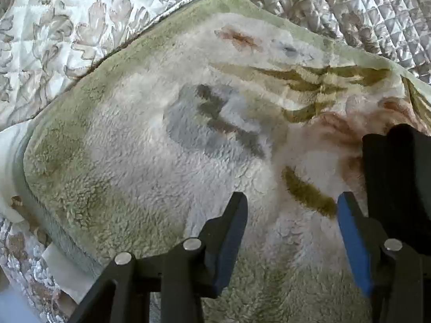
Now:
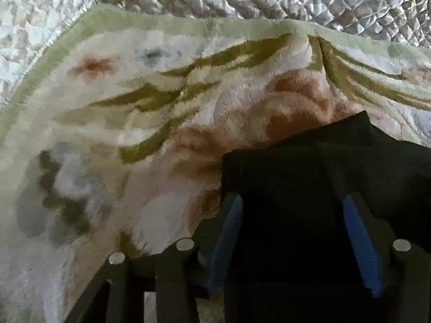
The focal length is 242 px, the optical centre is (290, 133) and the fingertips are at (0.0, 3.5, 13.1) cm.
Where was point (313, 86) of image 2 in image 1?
[408, 112]
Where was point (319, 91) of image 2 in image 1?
[412, 116]
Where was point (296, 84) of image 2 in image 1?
[398, 107]
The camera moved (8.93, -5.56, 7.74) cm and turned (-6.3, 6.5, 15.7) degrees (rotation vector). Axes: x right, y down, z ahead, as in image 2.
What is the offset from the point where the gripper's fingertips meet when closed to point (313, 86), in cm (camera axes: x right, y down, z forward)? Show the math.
Match in image 1: (408, 112)
Lens distortion: too large to triangulate
Estimated depth ≈ 24.3 cm
Right of the camera = (x - centre x) · depth / focal length = (313 - 290) · 24.3 / 242 = 2.3 cm
Down from the camera = (y - centre y) · depth / focal length = (86 - 133) · 24.3 / 242 = -4.7 cm
Offset = (right, down, depth) - fingertips = (2.3, -4.7, 24.3) - (0.0, 3.5, 13.1) = (2.3, -8.2, 11.2) cm
Between the fingers? no
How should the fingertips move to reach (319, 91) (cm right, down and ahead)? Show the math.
Match in image 1: (412, 116)
Lens distortion: too large to triangulate
Estimated depth ≈ 24.2 cm
Right of the camera = (x - centre x) · depth / focal length = (319 - 290) · 24.2 / 242 = 2.9 cm
Down from the camera = (y - centre y) · depth / focal length = (91 - 133) · 24.2 / 242 = -4.2 cm
Offset = (right, down, depth) - fingertips = (2.9, -4.2, 24.2) - (0.0, 3.5, 13.1) = (2.9, -7.7, 11.1) cm
Between the fingers? no
